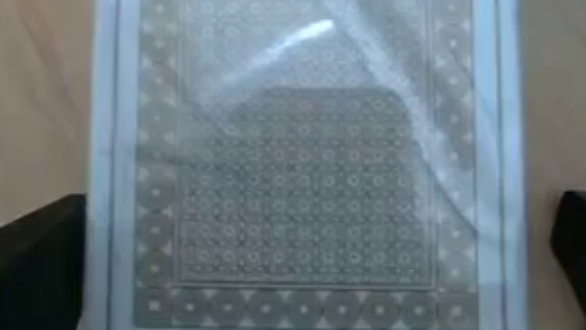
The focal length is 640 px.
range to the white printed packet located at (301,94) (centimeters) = 9.7
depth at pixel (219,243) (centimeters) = 9.7
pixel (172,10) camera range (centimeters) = 9.7
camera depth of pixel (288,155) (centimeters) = 9.7
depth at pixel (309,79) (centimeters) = 9.7
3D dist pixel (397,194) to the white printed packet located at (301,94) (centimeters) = 2.1
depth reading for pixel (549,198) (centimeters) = 11.1
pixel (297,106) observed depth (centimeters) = 9.7
